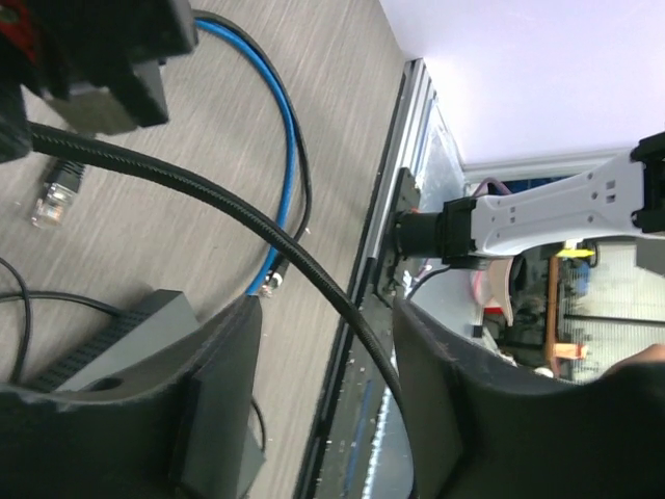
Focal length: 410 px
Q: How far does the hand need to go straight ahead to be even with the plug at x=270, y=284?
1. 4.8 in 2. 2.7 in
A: 1.
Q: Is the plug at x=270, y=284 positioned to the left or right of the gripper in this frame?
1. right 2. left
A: 2.
